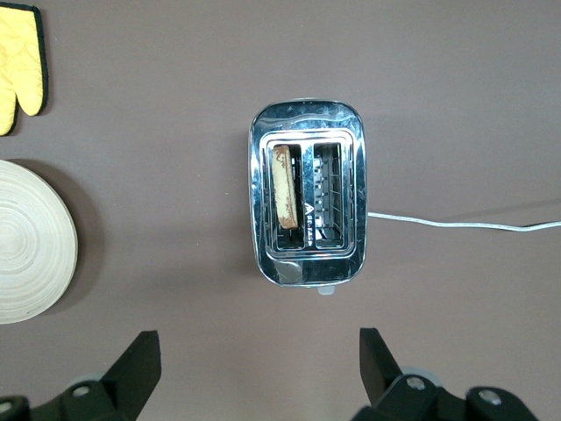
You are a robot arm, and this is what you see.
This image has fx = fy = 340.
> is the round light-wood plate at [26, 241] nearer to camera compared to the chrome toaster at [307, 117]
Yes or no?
No.
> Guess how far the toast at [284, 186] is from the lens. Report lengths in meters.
0.40 meters.
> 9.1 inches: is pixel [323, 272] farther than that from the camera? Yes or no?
Yes.
